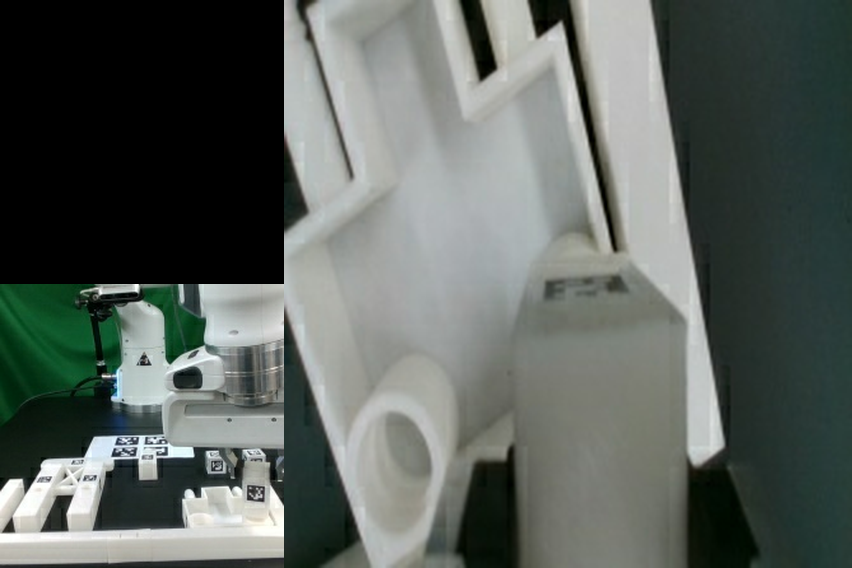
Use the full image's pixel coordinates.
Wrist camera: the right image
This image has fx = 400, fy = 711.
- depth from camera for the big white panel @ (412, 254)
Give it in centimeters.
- 15.6 centimeters.
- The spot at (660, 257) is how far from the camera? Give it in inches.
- 5.3 inches.
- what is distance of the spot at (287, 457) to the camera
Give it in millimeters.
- 162 millimeters.
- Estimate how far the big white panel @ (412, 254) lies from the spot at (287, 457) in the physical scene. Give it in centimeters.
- 7.0 centimeters.
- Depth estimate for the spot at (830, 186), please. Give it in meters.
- 0.166 meters.
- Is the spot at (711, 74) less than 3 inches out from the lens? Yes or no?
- No.
